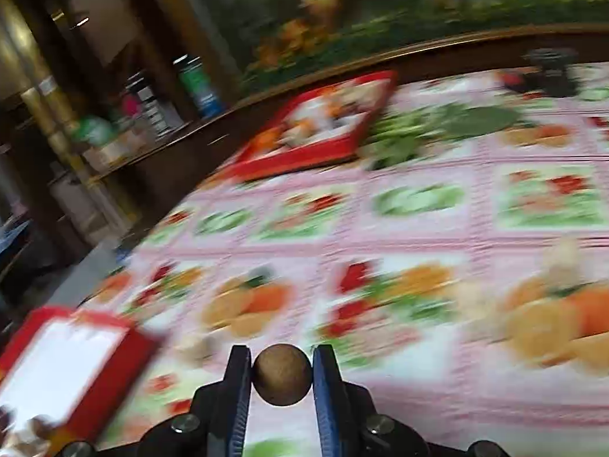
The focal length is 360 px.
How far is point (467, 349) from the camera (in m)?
0.17
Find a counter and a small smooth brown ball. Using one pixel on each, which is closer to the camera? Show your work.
Counter: pixel (457, 233), depth ≈ 23.6 cm
Small smooth brown ball: pixel (282, 374), depth ≈ 11.2 cm
Depths: 11.2 < 23.6
Closer: small smooth brown ball
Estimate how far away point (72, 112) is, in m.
1.71
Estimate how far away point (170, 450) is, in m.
0.07
